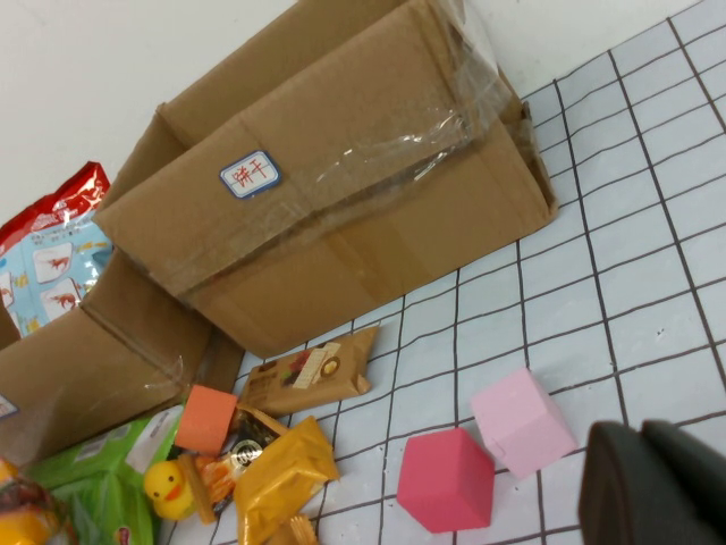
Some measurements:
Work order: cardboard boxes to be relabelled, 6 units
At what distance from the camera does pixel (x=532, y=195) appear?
Pixel (x=532, y=195) sits 18.2 inches from the camera.
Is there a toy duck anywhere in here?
Yes, there is a small yellow duck among the packets at the lower left.
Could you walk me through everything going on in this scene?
Two open cardboard boxes stand against a pale wall on a white surface marked with a dark grid, and the one on the left has a red and blue snack bag sticking out of it. In front of them lie colourful packets, an orange block and a little yellow duck, with a dark pink block and a light pink block set a bit apart. Part of a dark gripper shows at the lower right.
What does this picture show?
It shows cardboard boxes, packaged snacks and colourful blocks on a white surface with a grid pattern.
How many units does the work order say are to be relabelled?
The work order says 6 units are to be relabelled.
